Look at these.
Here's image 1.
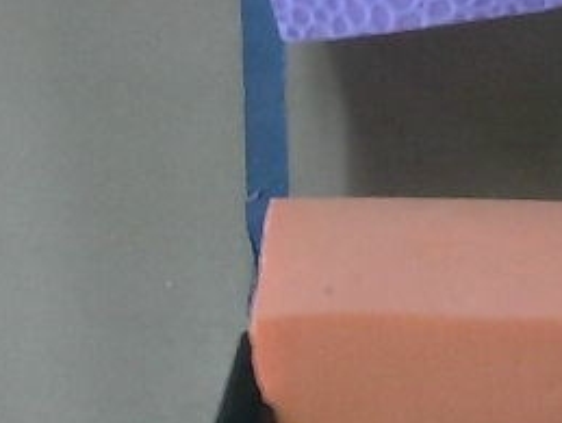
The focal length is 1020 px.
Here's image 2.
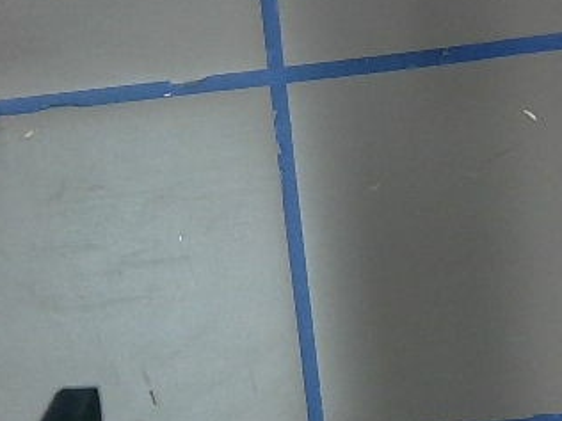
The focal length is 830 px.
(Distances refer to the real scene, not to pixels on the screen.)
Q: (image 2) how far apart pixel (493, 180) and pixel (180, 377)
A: Close to 23.3 centimeters.
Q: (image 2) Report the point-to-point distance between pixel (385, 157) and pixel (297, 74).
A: approx 7.3 centimeters
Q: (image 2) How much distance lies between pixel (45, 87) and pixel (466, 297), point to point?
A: That's roughly 28.9 centimeters.
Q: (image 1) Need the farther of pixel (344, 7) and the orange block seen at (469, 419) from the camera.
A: Pixel (344, 7), it's more distant.
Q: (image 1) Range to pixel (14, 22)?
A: Close to 23.8 centimeters.
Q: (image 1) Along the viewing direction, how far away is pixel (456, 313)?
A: The camera is 13.0 centimeters from pixel (456, 313).
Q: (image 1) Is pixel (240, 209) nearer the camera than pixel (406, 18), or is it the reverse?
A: Pixel (406, 18), it seems.
